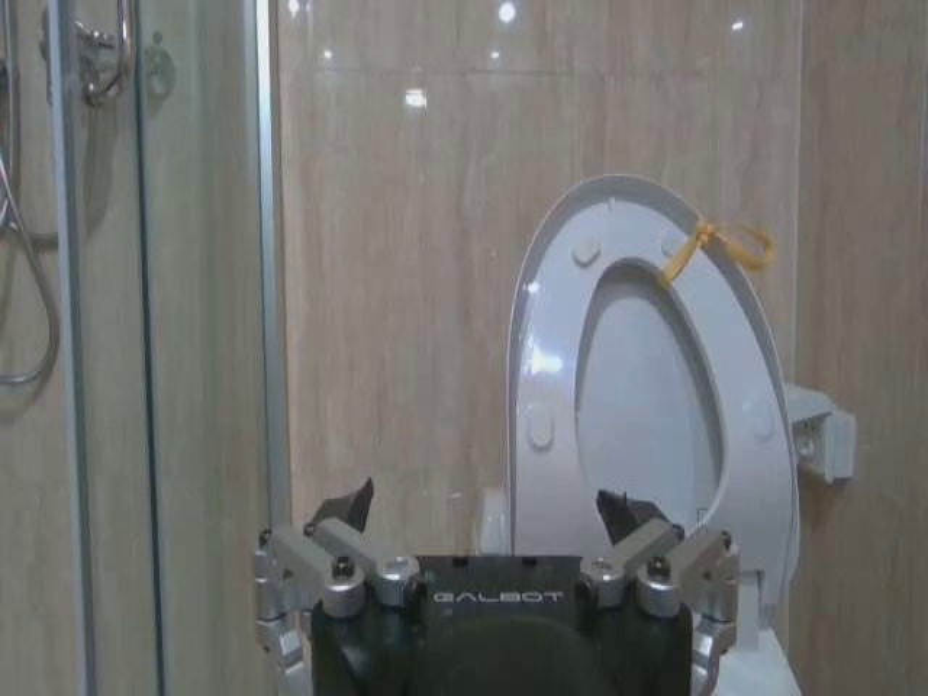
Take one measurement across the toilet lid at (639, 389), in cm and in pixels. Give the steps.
Real span ≈ 36.7 cm
Edges: (509, 389), (780, 389)
Apparent span = 780 - 509 = 271 px
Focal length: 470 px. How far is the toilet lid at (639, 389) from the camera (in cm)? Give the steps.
Distance from the camera = focal length × real span / apparent span = 470 × 36.7 / 271 = 63.6 cm
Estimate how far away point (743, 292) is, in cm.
66.1
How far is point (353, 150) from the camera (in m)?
0.934
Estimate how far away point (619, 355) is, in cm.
69.1
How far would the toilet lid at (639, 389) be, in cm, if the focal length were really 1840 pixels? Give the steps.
Distance from the camera = focal length × real span / apparent span = 1840 × 36.7 / 271 = 249.2 cm
